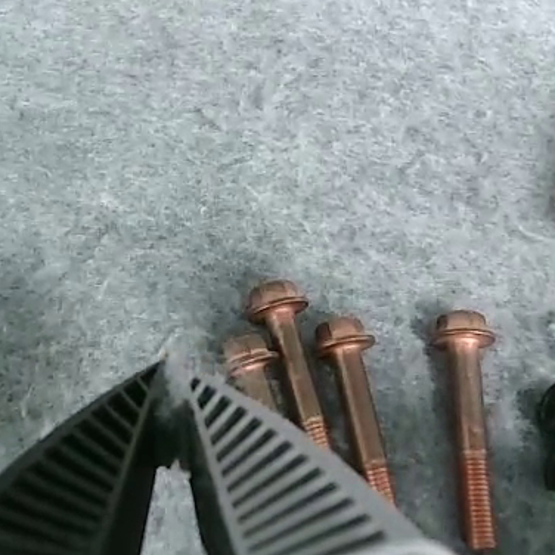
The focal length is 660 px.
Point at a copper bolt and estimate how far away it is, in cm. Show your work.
Location: (464, 332)
Opposite edges: (463, 310), (465, 539)
Span in the image = sqrt((465 - 463)^2 + (539 - 310)^2) = 229 px
Real span ≈ 7.2 cm
Distance = focal length * real span / span in the image = 660 * 7.2 / 229 = 20.8 cm
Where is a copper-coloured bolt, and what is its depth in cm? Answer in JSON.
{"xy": [343, 340], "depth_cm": 21.2}
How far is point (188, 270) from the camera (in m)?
0.231
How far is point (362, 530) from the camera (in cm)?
8.2
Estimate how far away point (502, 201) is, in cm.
26.6
